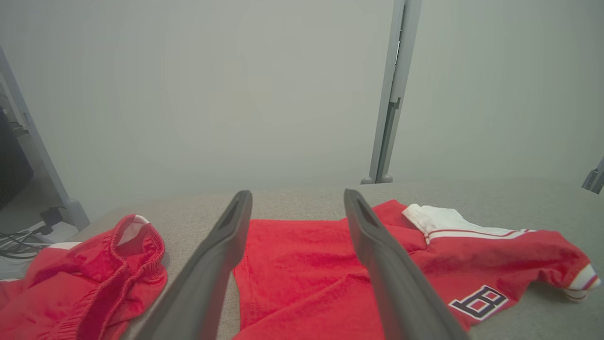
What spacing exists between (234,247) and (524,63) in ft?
3.333

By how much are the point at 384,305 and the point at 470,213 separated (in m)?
0.437

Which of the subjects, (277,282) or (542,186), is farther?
(542,186)

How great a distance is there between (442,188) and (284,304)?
42.8 centimetres

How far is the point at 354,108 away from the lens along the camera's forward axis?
2.287ft

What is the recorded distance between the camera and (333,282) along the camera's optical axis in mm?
264

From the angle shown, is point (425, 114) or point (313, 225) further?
point (425, 114)

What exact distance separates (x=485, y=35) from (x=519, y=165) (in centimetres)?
50.7

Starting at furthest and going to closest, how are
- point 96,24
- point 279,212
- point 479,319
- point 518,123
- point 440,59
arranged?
point 518,123 → point 440,59 → point 96,24 → point 279,212 → point 479,319

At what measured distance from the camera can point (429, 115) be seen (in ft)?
2.444

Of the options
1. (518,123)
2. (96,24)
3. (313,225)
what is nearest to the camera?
(313,225)

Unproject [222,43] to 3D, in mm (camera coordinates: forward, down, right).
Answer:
(566, -342, -202)

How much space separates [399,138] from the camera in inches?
30.40

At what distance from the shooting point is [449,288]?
25.4 cm

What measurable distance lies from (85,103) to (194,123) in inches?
10.39

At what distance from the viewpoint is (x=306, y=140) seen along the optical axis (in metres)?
0.713

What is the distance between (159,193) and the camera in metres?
0.699

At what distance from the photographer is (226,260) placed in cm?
7.5

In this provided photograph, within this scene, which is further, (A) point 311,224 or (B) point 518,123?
(B) point 518,123

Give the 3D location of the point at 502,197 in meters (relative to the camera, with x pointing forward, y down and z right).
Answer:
(0.473, 0.035, 0.415)

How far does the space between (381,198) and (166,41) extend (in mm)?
611

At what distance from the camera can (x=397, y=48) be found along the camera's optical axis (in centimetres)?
64.9

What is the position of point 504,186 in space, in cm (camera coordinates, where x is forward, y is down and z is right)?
(53.1, 1.2, 47.1)
